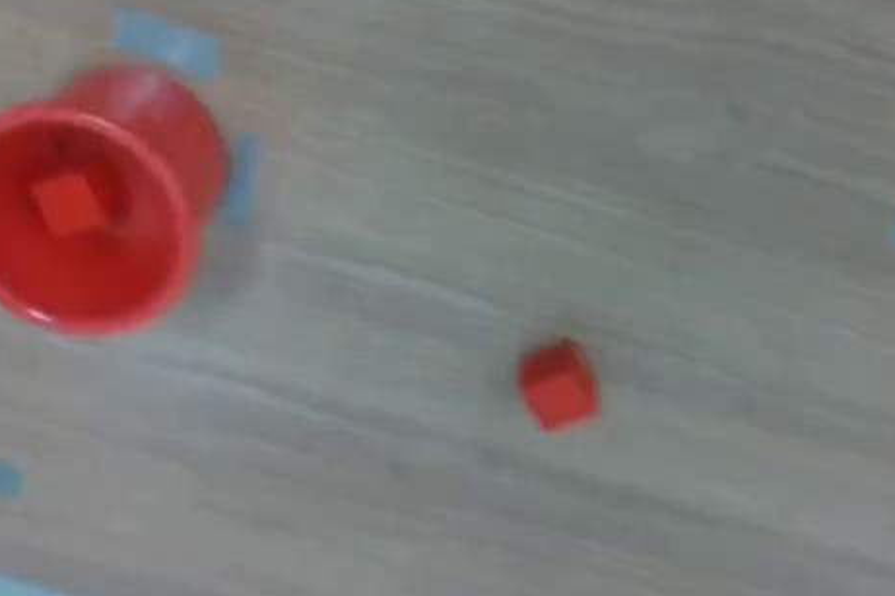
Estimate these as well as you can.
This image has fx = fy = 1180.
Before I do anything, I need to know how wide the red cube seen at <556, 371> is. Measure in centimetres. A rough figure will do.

Around 3 centimetres

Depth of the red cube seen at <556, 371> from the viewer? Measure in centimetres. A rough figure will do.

Around 50 centimetres

